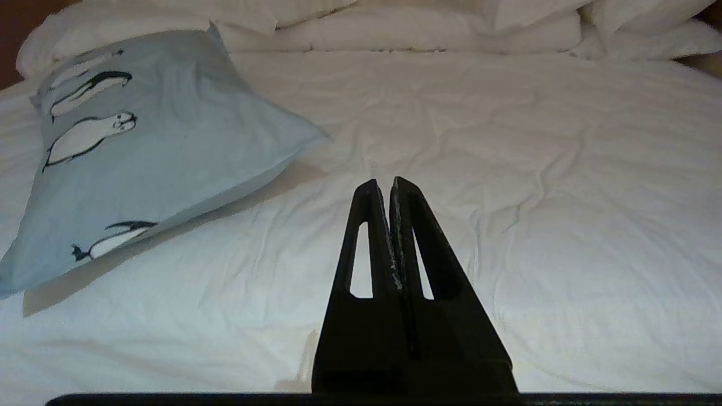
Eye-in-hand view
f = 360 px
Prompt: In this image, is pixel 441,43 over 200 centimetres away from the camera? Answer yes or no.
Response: No

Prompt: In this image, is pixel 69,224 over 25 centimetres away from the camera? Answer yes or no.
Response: Yes

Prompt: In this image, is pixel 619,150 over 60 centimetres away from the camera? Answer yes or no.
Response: Yes

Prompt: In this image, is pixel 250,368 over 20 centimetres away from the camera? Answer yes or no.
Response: Yes

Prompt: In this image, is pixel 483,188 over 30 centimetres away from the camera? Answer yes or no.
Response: Yes

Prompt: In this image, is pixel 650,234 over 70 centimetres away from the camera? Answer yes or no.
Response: No

